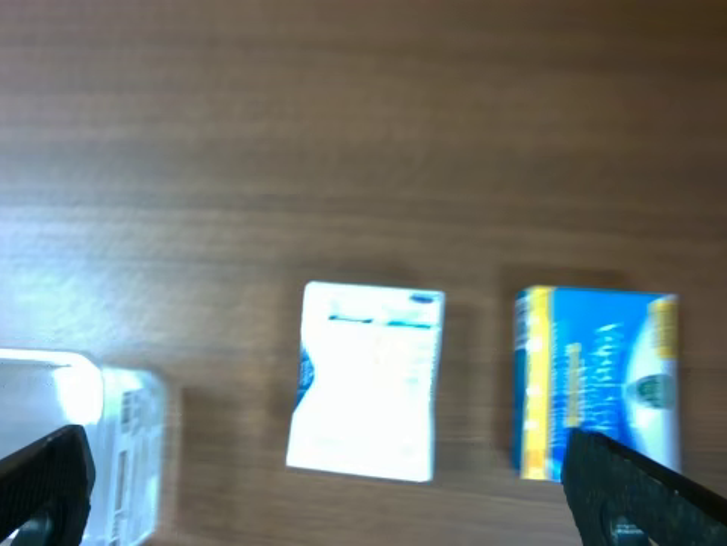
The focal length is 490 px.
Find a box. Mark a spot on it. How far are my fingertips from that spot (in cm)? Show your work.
Where the fingertips would meet: at (339, 451), depth ≈ 9.5 cm
Box: at (595, 334), depth ≈ 28.3 cm
Forward = object depth - fingertip depth = 28.3 - 9.5 = 18.8 cm
Right of the fingertips ≈ 14.8 cm
Down from the fingertips ≈ 0.2 cm
Total distance = √(forward² + right² + down²) = √(18.8² + 14.8² + 0.2²) = 23.9 cm
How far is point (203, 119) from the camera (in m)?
0.37
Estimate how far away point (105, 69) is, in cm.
38.1
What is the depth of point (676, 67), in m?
0.34
